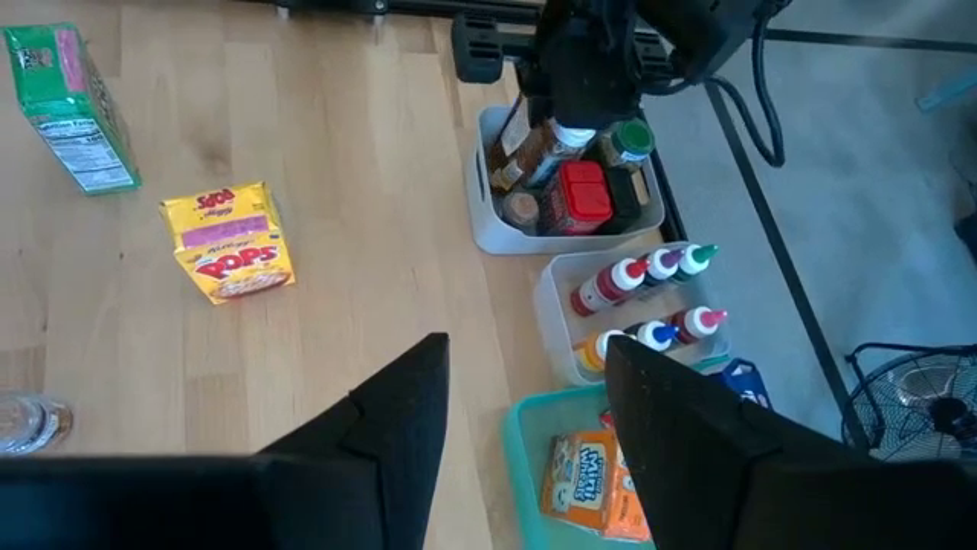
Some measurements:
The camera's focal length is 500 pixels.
the green box at pixel (69, 107) gripper-relative location (cm; count right and down and forward as positive) = -30.0, -4.3, 26.2
lateral move to align with the yellow box at pixel (222, 220) (cm; positive means right) = -19.4
the yellow box at pixel (222, 220) ahead of fingertips along the approach axis (cm) = 23.5
axial distance tip to the bottle at pixel (605, 289) (cm) = 35.1
